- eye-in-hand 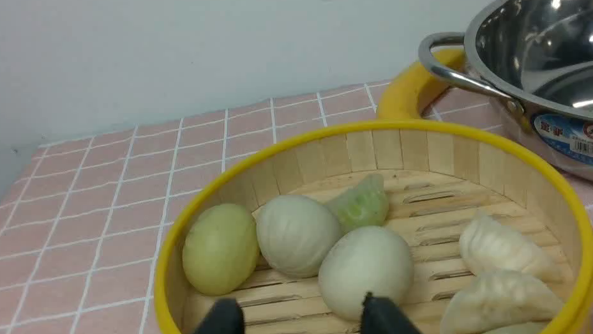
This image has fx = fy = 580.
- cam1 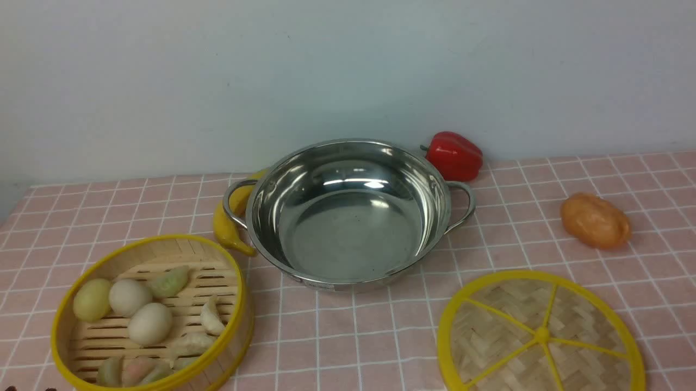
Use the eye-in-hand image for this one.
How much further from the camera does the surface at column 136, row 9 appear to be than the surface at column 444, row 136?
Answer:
Looks like 14.3 cm.
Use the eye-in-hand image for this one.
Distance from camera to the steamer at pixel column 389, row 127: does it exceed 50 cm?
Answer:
no
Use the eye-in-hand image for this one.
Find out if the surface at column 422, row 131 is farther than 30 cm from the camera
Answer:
yes
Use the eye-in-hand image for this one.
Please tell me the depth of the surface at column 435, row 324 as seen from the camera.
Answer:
I'd say 29.9 cm.
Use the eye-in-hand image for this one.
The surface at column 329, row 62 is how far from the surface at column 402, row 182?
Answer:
19.1 cm
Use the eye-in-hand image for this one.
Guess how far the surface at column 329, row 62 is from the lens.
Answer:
Depth: 55.3 cm.
